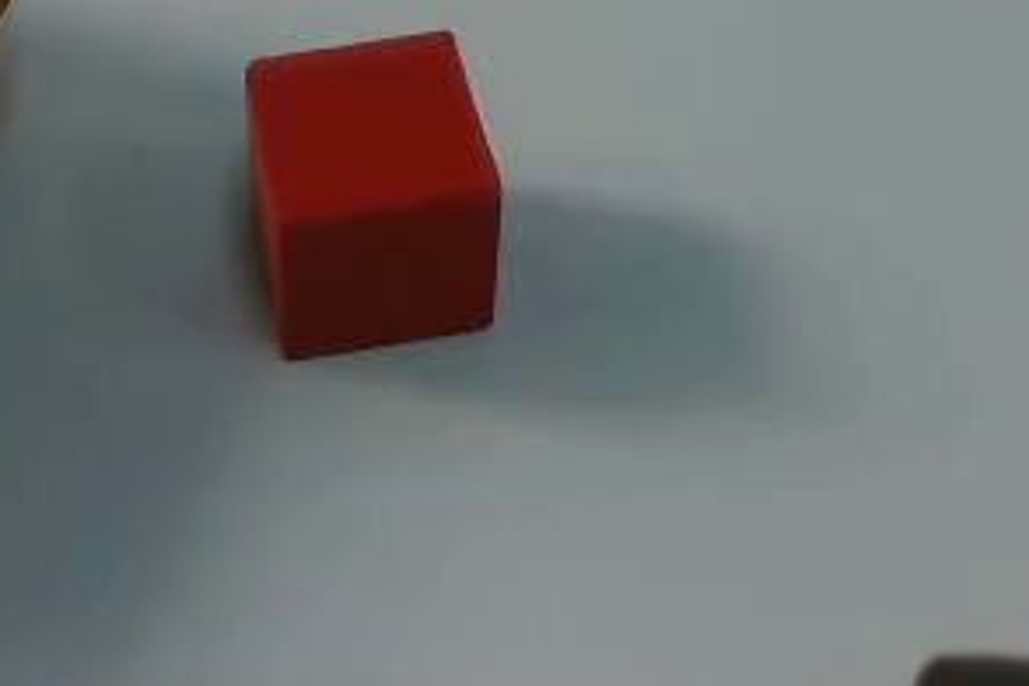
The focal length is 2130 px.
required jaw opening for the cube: 5.5 centimeters
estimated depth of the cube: 46.0 centimeters
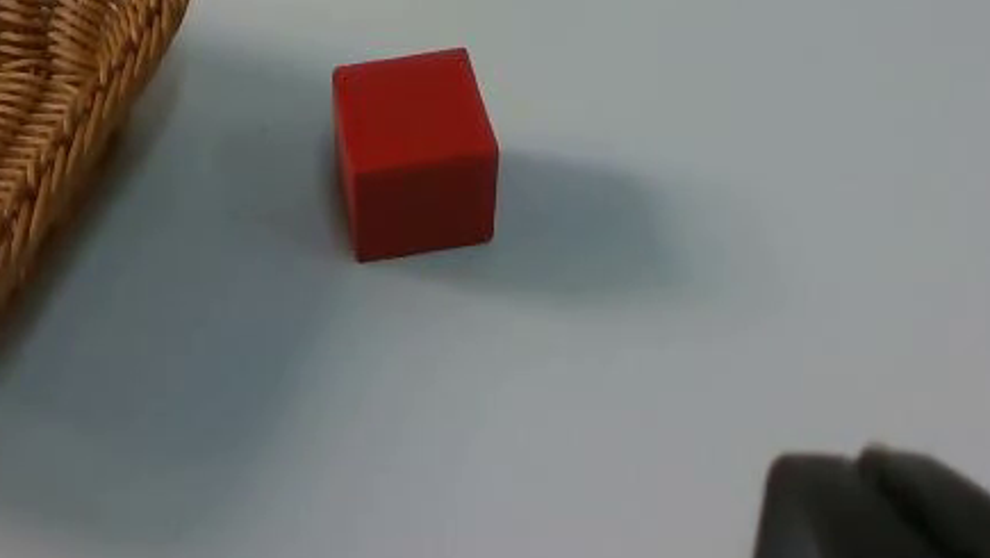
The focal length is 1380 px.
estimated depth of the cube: 46.0 centimeters
